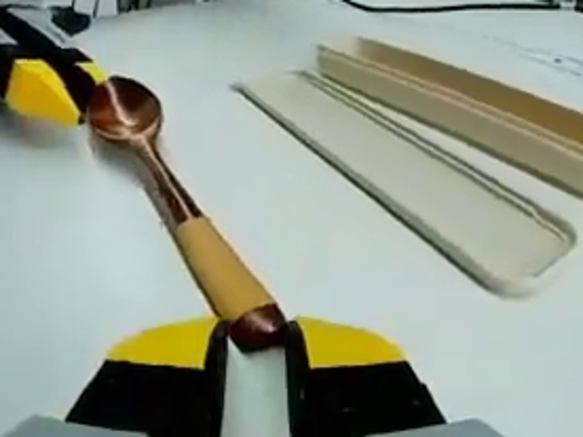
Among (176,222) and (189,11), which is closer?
(176,222)

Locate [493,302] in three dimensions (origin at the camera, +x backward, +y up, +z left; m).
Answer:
(-0.143, -0.032, -0.070)

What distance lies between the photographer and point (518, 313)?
138mm

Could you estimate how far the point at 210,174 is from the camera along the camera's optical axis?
208 mm

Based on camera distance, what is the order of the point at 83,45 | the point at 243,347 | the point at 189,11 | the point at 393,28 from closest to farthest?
1. the point at 243,347
2. the point at 83,45
3. the point at 393,28
4. the point at 189,11

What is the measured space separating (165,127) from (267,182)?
0.084 metres

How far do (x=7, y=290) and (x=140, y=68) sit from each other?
0.845 ft

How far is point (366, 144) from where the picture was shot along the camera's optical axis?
235 millimetres

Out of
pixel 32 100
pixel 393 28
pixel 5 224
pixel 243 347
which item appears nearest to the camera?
pixel 243 347

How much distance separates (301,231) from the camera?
0.577 ft

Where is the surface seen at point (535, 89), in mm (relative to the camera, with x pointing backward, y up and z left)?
(-326, 97, -209)

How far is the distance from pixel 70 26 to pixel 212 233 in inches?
17.08

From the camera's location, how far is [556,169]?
20.2 cm

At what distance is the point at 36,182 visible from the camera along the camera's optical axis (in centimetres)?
19.3

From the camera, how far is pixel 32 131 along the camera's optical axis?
0.236 m

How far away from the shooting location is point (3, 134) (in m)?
0.233

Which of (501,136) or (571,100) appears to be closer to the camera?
(501,136)

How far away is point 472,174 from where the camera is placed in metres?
0.210

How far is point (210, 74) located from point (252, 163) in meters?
0.145

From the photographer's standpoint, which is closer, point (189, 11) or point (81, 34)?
point (81, 34)

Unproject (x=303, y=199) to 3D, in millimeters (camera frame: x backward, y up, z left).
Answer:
(-195, 8, -5)

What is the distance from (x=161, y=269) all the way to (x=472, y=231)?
0.121 m
